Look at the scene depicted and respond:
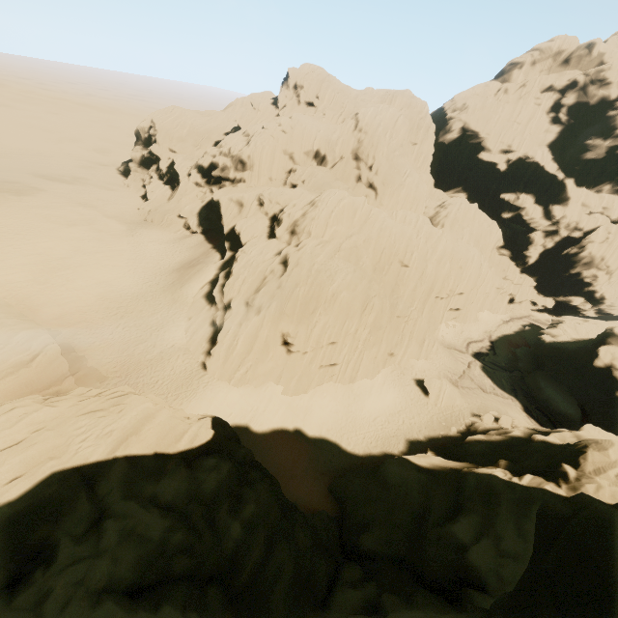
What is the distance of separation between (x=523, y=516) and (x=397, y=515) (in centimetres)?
716

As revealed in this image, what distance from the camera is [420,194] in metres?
48.8

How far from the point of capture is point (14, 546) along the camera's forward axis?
344 inches

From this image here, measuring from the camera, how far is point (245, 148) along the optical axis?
46719 millimetres

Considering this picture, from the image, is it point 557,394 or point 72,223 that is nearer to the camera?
point 557,394

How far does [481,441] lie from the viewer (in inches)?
1039

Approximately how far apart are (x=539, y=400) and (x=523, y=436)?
43.8 feet

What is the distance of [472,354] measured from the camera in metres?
42.3

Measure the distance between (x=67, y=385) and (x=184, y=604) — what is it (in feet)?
65.0

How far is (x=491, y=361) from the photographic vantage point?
41.8m

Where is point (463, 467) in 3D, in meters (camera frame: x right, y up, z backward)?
(11.46, -11.74, -22.84)

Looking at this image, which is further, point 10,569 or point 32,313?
point 32,313

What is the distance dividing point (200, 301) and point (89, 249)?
55.5 feet

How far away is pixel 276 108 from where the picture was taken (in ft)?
183

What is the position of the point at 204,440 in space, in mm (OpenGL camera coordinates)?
(-4797, -6035, -14148)

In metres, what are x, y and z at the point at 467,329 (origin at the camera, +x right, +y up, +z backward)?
(24.37, -3.19, -47.41)

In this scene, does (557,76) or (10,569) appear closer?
(10,569)

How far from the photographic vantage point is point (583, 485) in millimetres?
17953

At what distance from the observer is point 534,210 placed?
5281 cm

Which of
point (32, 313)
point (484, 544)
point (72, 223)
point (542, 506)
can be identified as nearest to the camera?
point (542, 506)

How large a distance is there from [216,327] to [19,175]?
56822 mm

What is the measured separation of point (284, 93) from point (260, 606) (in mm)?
66227

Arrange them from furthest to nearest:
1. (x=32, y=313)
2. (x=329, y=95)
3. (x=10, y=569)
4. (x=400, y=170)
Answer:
(x=329, y=95) → (x=400, y=170) → (x=32, y=313) → (x=10, y=569)
